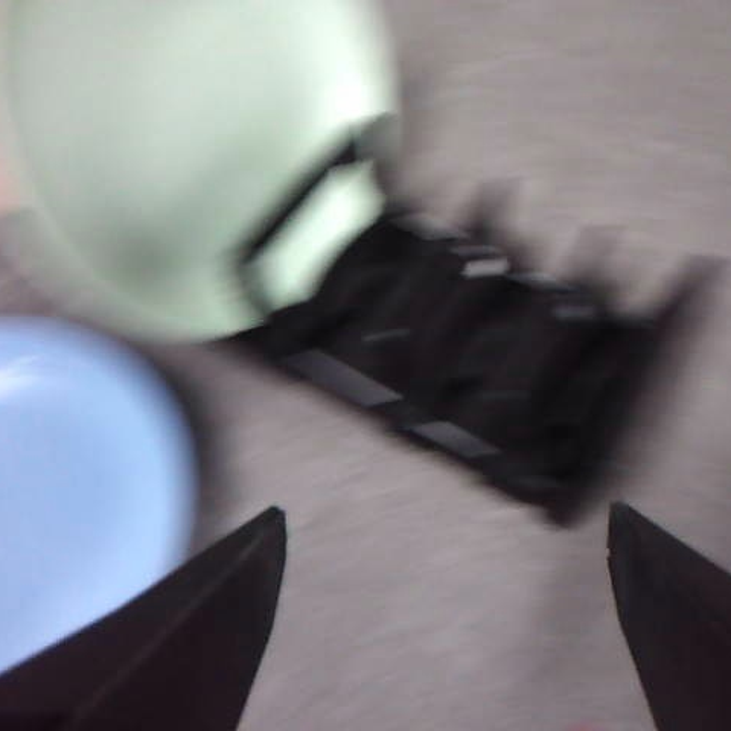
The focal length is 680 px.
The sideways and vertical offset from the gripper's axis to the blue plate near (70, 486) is 6.8 inches to the left and 3.7 inches down.
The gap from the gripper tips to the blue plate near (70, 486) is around 10.2 inches.
